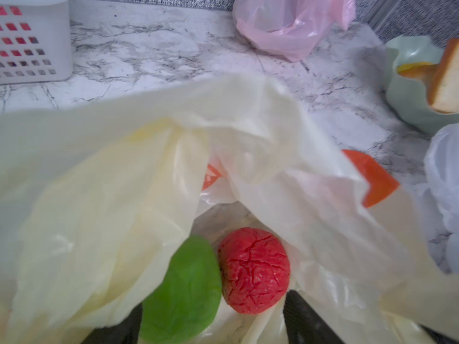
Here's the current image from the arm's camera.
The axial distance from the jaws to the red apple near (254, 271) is 3.9 cm.
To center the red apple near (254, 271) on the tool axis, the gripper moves 3.2 cm right and 2.6 cm down.
